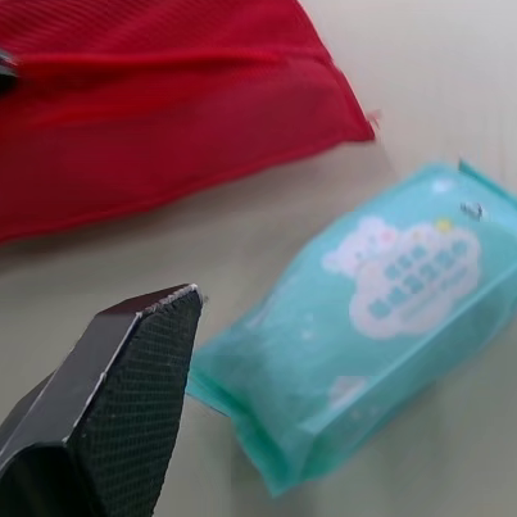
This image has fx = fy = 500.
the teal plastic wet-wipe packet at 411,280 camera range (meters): 0.12
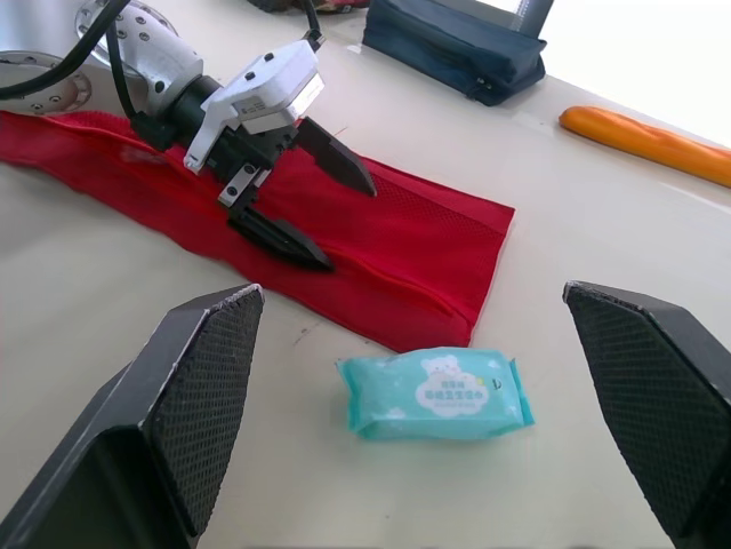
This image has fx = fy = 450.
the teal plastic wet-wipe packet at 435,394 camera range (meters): 0.22
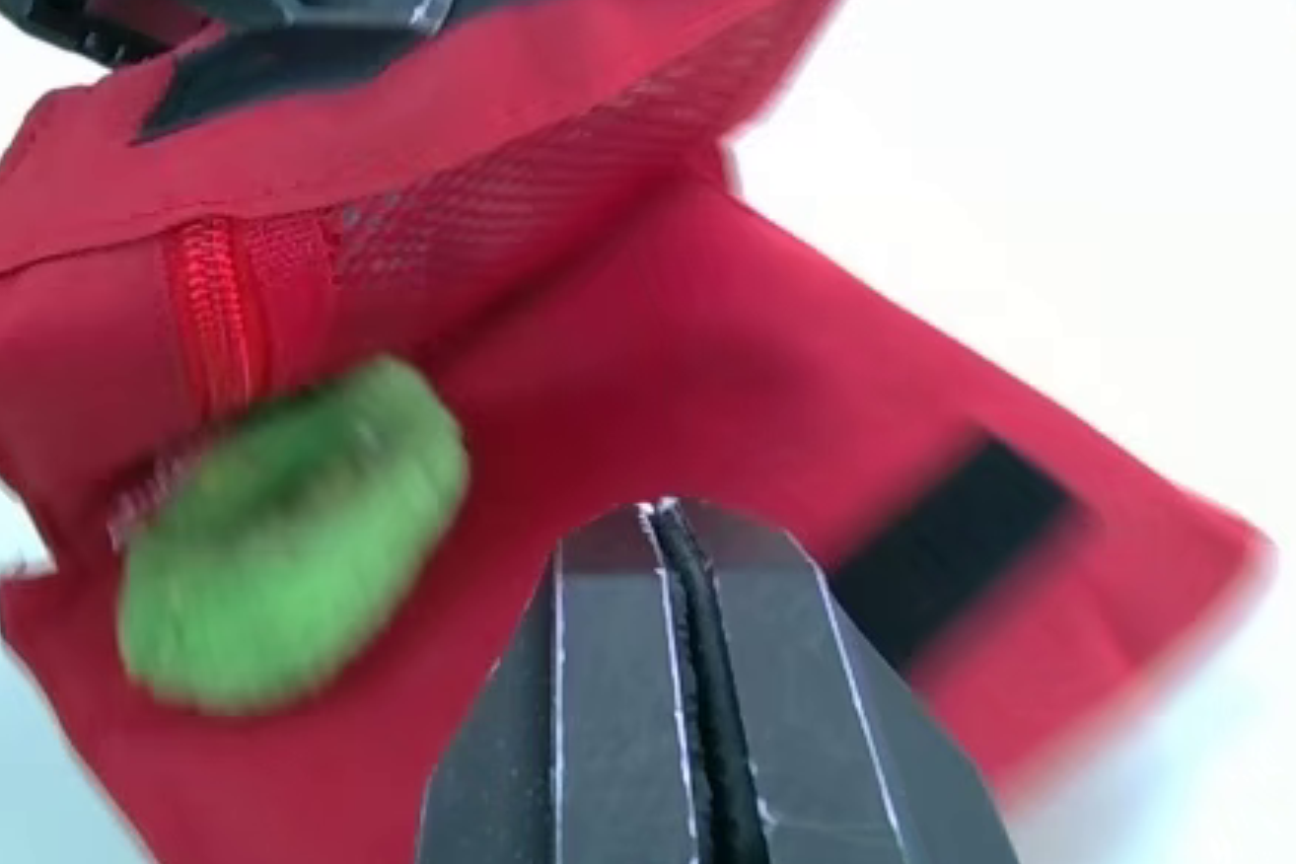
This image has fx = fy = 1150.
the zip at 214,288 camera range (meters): 0.16
